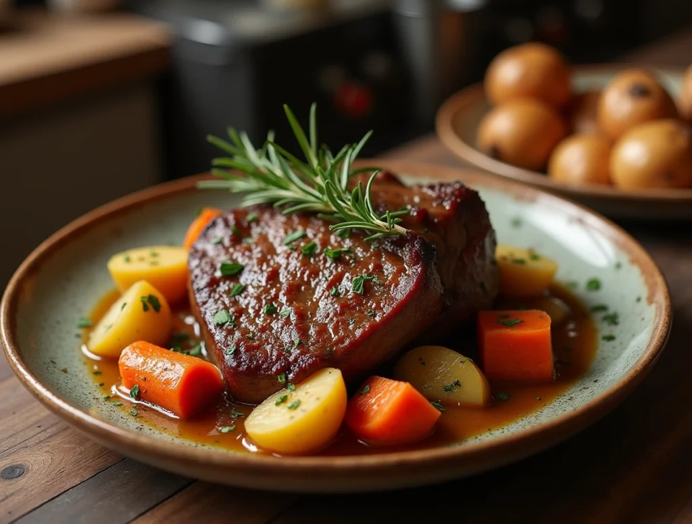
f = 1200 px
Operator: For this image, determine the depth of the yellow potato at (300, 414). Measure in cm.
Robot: 41.8 centimeters.
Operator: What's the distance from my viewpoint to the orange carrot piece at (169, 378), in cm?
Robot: 44.6 centimeters.
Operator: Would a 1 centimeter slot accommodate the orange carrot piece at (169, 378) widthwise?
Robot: No.
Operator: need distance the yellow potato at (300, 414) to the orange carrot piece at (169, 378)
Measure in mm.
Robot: 58 millimeters.
